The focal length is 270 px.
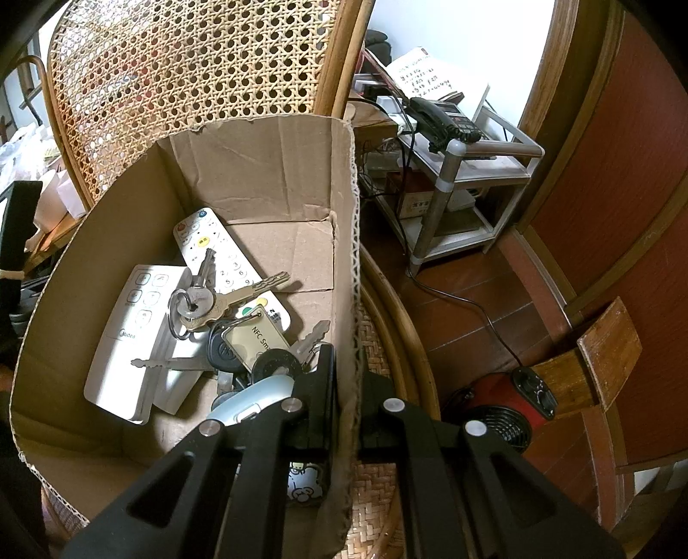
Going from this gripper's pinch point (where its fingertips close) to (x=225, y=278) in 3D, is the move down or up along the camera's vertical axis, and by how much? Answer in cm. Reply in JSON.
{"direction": "up", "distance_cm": 4.2}

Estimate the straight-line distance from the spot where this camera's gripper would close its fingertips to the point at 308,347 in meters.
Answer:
0.046

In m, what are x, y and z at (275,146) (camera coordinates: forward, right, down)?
(0.172, -0.049, -0.104)

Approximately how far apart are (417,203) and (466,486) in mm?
727

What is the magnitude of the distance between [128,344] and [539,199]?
3.452 feet

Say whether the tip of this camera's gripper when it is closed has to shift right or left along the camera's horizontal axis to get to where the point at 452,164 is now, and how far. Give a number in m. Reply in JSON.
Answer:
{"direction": "right", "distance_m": 0.197}

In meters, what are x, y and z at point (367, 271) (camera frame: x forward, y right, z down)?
(0.213, 0.020, -0.012)

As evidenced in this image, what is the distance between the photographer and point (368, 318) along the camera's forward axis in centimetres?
19.4

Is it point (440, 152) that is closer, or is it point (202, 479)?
point (202, 479)

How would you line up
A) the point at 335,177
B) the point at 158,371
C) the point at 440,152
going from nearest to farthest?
the point at 158,371 → the point at 335,177 → the point at 440,152

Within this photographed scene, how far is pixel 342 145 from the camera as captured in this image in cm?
15.2

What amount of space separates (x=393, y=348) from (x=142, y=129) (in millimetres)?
321

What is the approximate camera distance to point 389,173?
2.325ft

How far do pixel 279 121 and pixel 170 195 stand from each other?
121 mm

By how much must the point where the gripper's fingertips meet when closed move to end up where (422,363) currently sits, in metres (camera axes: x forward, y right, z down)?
(0.045, 0.054, 0.017)

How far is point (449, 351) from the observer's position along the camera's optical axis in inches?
24.89

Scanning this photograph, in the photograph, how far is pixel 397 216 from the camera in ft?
2.399

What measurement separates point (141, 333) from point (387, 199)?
731 millimetres

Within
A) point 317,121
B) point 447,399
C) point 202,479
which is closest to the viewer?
point 202,479

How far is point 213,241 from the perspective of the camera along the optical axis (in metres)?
0.193

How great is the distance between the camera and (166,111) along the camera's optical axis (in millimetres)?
174

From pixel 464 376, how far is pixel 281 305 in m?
0.578

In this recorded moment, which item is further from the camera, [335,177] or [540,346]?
[540,346]

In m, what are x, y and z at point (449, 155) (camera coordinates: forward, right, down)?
(0.403, 0.191, -0.235)

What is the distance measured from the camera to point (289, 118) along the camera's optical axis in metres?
0.154

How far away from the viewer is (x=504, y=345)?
25.12 inches
